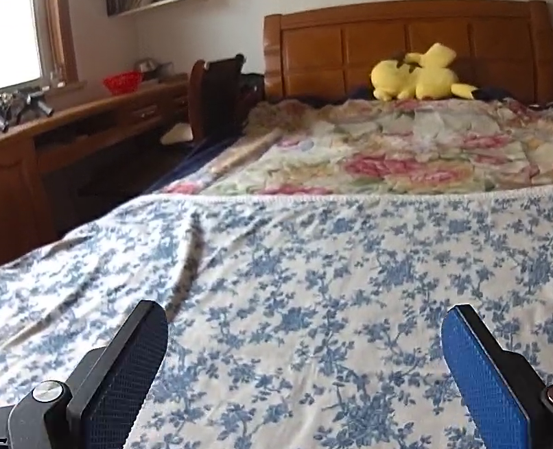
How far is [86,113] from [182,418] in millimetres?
1453

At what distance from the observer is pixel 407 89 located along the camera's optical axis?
66.96 inches

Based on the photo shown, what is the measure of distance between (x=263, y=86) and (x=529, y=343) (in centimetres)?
194.9

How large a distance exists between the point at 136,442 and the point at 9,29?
6.772 feet

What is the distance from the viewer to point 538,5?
5.127 ft

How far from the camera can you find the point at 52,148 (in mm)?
1403

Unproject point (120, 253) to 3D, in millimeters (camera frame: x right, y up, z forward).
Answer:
(-321, -64, 828)

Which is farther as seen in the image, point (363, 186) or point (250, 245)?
point (363, 186)

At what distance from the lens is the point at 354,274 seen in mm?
662

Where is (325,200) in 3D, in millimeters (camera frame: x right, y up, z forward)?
(111, 54, 951)

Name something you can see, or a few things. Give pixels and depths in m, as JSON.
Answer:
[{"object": "yellow plush toy", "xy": [419, 76], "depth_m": 1.699}]

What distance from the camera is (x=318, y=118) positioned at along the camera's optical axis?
1719 millimetres

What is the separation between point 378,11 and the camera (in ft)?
6.026

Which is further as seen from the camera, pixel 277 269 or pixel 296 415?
pixel 277 269

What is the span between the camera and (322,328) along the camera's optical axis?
54.6 cm

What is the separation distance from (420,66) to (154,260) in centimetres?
152.6

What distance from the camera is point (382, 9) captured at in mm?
1830

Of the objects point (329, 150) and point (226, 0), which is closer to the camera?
point (329, 150)
